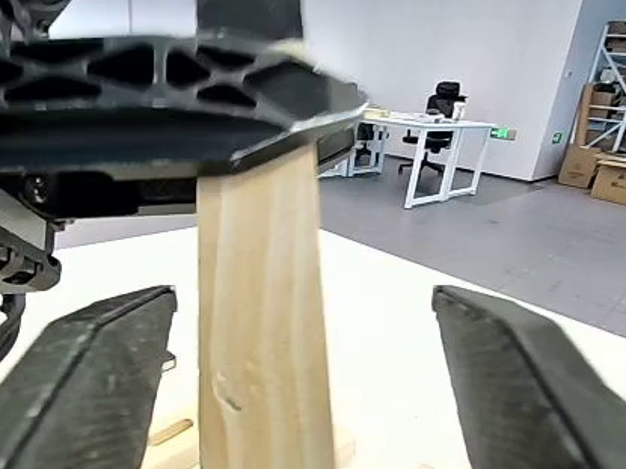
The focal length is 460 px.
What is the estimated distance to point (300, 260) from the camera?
0.10m

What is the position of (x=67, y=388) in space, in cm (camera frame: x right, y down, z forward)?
(-3.6, 2.2, 6.5)

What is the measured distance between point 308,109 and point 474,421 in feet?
0.22

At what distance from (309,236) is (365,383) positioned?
0.33 metres

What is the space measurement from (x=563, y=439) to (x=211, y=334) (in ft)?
0.22

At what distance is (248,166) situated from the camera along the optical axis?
9.0cm

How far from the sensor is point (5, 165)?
0.298ft

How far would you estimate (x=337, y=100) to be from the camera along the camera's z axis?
0.10 m

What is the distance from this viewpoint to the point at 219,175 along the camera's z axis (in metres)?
0.09

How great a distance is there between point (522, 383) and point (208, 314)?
2.49 inches

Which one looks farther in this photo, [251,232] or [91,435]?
[251,232]

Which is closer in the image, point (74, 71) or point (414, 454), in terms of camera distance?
point (74, 71)

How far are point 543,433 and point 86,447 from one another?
68mm

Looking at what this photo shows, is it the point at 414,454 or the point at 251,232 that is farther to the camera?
the point at 414,454

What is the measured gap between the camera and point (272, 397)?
9.2 centimetres

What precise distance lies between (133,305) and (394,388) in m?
0.34

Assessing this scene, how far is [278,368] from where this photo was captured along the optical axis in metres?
0.10

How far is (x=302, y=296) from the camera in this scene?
0.10 metres

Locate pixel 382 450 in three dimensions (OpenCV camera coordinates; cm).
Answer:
(5.0, 15.6, 32.0)

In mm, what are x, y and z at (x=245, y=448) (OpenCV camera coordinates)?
(-13, 42, 86)

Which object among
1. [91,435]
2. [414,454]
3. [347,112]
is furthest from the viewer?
[414,454]

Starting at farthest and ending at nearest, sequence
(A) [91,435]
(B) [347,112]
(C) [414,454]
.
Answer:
(C) [414,454], (B) [347,112], (A) [91,435]

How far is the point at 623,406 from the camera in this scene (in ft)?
0.21
